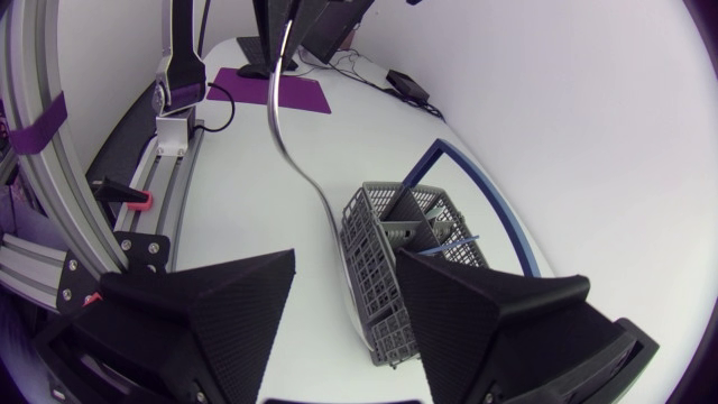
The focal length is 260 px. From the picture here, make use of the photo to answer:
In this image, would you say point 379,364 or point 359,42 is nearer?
point 379,364

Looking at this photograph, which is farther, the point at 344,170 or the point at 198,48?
the point at 198,48

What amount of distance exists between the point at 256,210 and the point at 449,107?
0.95 m

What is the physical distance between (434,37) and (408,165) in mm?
876

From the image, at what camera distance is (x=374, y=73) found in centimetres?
122.7

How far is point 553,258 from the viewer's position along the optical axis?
56.5 centimetres

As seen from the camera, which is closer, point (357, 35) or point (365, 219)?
point (365, 219)

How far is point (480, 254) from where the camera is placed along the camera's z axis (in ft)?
1.02

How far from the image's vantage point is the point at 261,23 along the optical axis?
82 millimetres

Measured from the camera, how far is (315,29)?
921 millimetres

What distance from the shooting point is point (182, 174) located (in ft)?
1.07

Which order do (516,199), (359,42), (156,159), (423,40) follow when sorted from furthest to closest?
(359,42)
(423,40)
(516,199)
(156,159)

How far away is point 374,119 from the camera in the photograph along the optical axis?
0.78m

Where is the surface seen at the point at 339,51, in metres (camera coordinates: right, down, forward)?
(-0.055, -0.818, 1.356)

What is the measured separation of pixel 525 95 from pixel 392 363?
2.864ft

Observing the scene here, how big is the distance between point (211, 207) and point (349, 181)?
0.27 metres

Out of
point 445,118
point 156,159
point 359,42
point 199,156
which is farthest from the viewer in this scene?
point 359,42

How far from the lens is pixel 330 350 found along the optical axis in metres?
0.27

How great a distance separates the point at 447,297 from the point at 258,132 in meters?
0.53

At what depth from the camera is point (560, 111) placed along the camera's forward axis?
0.56 m

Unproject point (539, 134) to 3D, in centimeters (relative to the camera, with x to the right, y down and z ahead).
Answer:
(61.0, -17.7, 63.8)

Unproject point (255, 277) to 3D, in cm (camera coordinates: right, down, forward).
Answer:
(-3.0, 2.9, 7.6)

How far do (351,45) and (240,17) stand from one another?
3.936 feet
